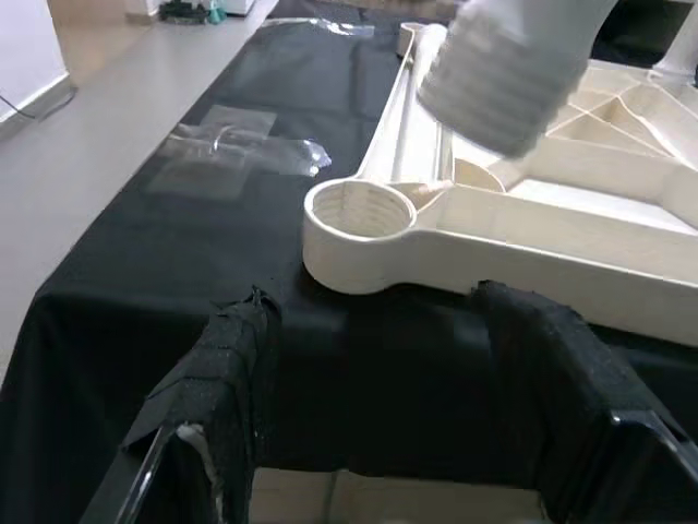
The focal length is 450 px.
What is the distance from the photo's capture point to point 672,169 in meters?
0.304

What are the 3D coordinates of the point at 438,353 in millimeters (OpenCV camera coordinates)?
(37, 38, 182)

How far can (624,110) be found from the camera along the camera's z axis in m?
0.405

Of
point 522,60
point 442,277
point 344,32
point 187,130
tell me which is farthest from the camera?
point 344,32

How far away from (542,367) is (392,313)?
0.123 metres

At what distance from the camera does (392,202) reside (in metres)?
0.209

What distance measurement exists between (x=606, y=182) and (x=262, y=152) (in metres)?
0.249

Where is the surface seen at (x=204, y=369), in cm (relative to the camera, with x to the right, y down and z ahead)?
(-2.3, 1.7, 6.9)

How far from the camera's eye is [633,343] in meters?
0.192

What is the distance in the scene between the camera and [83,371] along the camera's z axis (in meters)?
0.192

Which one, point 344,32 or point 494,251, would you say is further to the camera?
point 344,32

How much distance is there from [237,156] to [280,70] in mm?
187

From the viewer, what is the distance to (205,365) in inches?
2.78

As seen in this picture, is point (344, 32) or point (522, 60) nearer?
point (522, 60)

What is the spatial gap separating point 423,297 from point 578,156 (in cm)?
19.8

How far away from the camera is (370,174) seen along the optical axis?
0.267 metres

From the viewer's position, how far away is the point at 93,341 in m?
0.184
